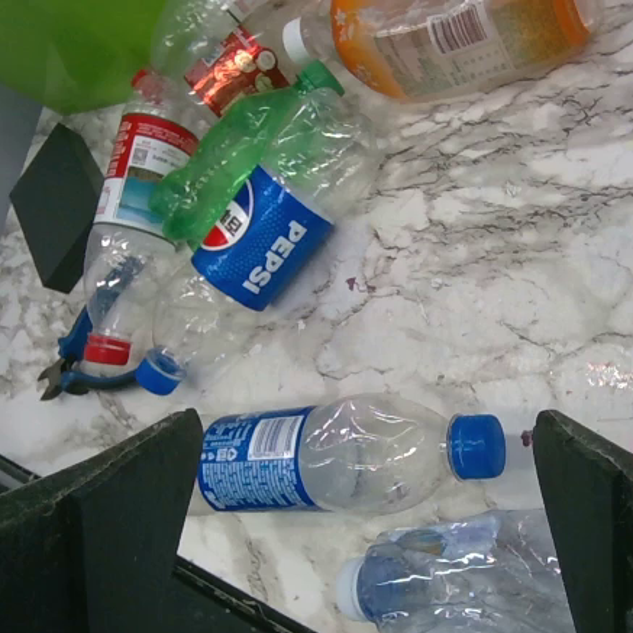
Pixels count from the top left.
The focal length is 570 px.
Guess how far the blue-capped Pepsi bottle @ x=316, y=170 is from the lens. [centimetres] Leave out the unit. 35.0
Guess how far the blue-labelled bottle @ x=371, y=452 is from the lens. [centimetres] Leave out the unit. 27.4
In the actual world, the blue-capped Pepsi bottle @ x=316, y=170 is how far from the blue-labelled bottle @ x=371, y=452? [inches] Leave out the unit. 7.1
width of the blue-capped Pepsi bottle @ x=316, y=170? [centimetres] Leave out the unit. 5.9
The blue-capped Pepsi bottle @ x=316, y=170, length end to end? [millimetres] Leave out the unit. 232
